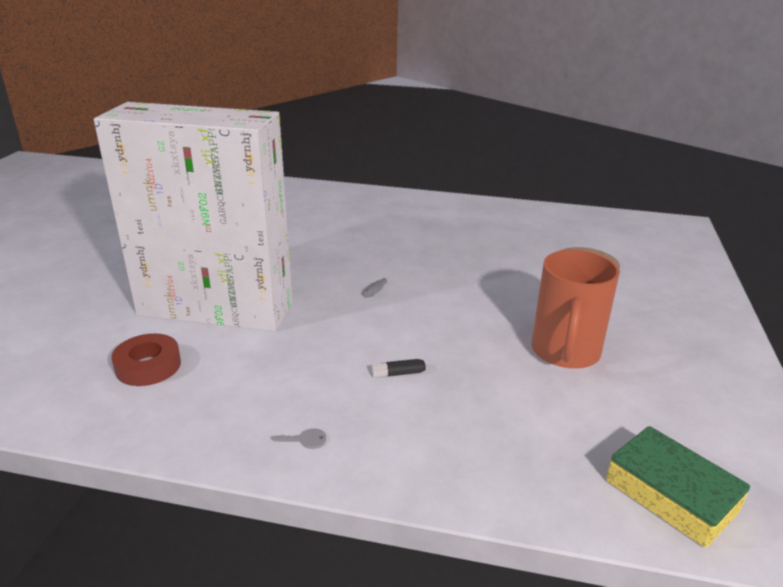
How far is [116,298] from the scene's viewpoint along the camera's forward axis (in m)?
0.78

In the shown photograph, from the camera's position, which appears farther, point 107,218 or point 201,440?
point 107,218

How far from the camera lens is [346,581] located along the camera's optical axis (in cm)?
136.2

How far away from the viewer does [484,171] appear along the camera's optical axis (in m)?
3.44

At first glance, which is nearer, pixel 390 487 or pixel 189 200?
pixel 390 487

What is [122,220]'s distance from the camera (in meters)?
0.69

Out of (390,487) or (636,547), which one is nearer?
(636,547)

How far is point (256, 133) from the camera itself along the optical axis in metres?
0.61

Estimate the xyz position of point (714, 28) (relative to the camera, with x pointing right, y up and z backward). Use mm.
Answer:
(1753, 1443, -3567)

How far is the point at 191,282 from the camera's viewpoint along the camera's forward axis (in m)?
0.71

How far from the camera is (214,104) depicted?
4.17m

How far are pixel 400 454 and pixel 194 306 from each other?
30.5cm

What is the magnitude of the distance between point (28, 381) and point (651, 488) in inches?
22.80

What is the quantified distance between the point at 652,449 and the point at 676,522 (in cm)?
5.9

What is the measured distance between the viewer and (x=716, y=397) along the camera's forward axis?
64.3cm

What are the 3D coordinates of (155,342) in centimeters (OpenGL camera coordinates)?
(-24.3, -5.0, -67.5)

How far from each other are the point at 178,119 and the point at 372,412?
13.33 inches

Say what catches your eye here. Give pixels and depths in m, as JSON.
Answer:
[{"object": "mug", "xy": [575, 306], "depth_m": 0.621}]
